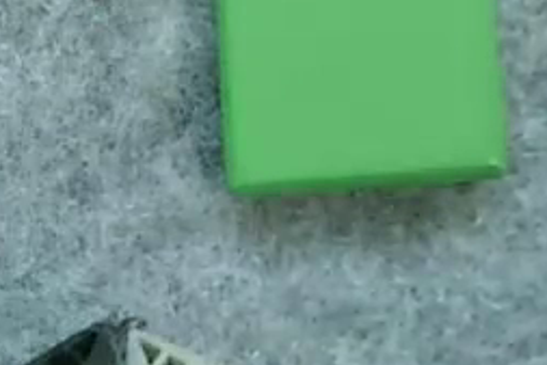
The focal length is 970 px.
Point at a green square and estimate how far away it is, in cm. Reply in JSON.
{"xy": [362, 46], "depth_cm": 12.2}
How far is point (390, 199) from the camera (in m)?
0.129
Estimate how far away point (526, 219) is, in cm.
12.7
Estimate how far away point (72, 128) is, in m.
0.135
